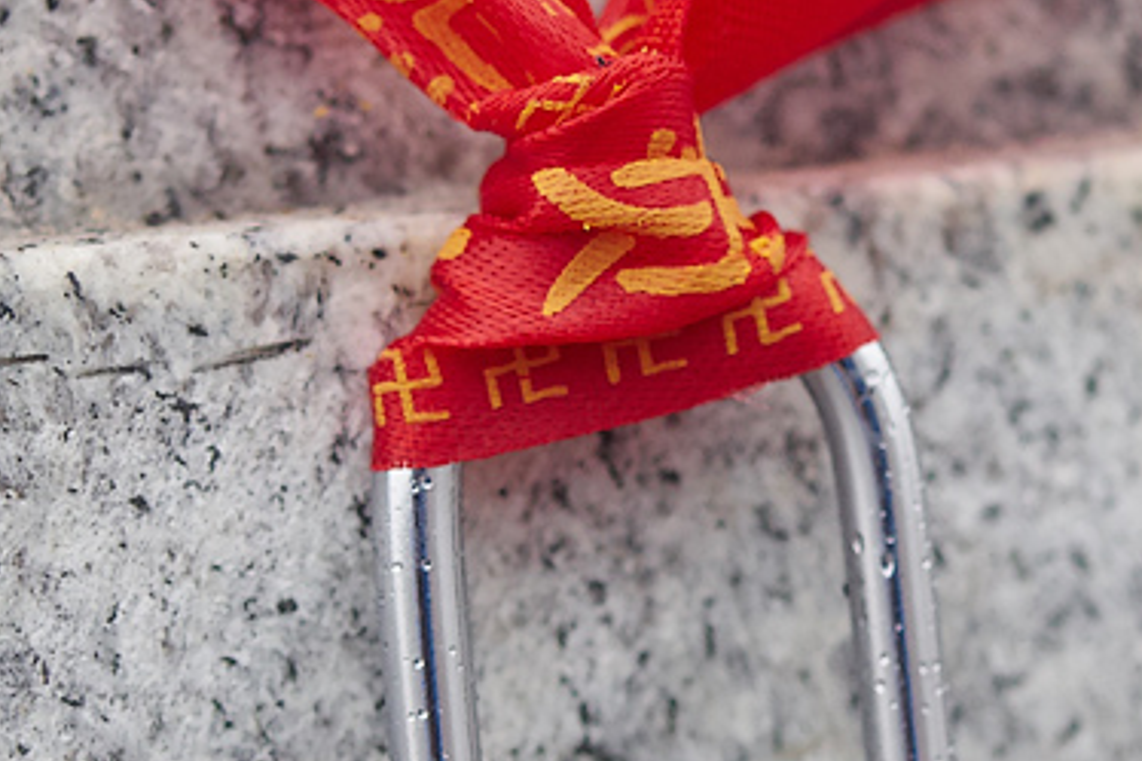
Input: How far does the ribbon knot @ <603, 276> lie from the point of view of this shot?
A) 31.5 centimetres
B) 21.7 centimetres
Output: B) 21.7 centimetres
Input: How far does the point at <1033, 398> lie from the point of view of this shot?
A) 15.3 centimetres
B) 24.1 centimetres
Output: B) 24.1 centimetres
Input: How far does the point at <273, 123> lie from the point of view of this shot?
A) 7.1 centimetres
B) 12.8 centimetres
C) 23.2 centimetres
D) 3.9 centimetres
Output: C) 23.2 centimetres
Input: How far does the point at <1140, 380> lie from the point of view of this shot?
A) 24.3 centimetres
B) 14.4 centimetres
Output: A) 24.3 centimetres
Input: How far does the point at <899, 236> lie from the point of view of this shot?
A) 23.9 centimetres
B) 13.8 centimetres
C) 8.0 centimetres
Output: A) 23.9 centimetres
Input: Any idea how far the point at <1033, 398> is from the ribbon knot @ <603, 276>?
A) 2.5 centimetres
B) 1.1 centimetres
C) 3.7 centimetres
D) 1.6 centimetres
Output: C) 3.7 centimetres
